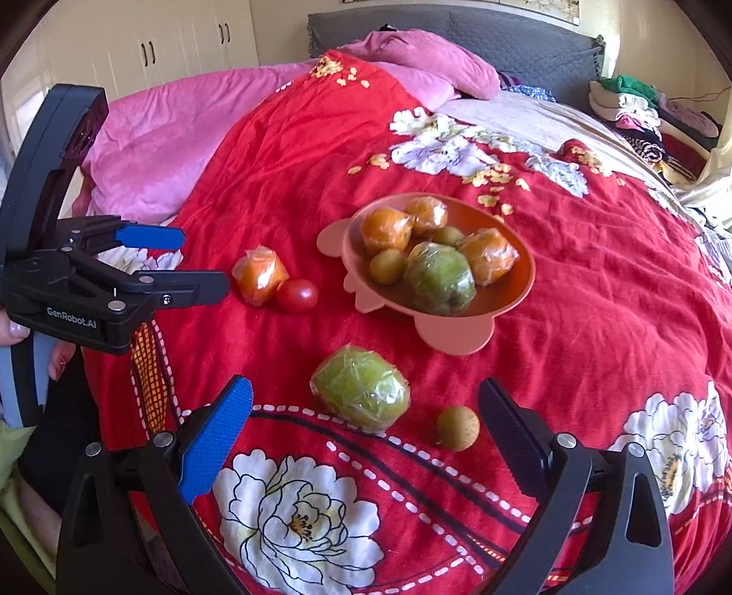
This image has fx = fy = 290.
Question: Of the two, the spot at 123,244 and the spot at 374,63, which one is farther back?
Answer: The spot at 374,63.

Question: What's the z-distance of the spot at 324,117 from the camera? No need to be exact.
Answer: About 379 mm.

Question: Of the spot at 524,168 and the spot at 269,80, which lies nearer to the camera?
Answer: The spot at 524,168.

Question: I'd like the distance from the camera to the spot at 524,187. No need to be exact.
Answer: About 276 mm.

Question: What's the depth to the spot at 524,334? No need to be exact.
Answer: About 162 mm.

